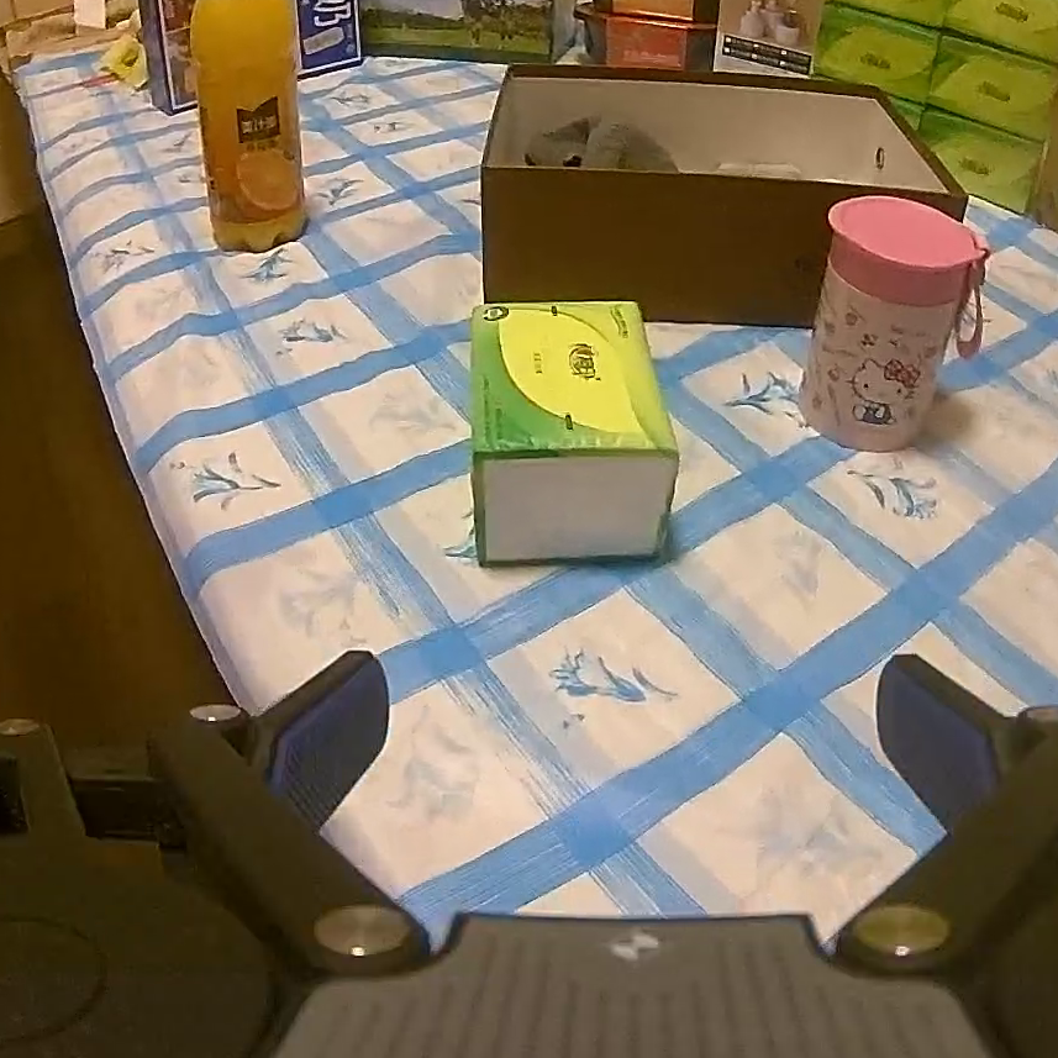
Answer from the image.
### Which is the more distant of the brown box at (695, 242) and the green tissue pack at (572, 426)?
The brown box

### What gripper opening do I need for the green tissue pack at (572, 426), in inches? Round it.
4 inches

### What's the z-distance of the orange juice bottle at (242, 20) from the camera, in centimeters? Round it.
62 centimeters

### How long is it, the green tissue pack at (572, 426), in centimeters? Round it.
14 centimeters

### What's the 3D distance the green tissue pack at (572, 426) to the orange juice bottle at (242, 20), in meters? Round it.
0.46 meters

